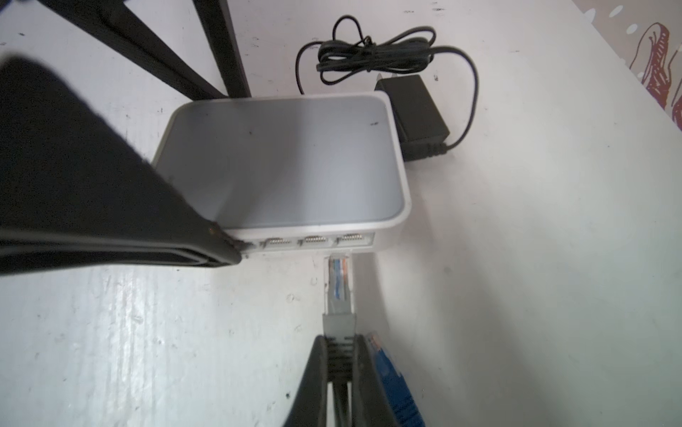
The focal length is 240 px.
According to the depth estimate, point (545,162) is 197 mm from the camera.
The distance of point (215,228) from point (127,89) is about 151 mm.
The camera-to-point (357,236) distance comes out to 87 mm.
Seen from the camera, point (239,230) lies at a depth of 82 mm.
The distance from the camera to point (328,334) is 90 mm.
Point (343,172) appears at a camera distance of 94 mm.
